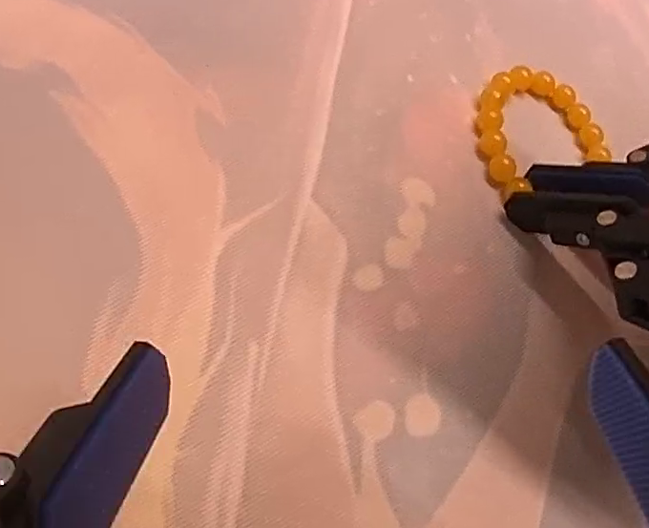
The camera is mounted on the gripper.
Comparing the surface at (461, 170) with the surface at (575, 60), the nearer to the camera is the surface at (461, 170).
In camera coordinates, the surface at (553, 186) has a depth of 21.7 cm.
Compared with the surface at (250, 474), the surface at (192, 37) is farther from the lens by 5.4 cm.
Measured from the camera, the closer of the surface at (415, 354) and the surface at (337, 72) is the surface at (415, 354).
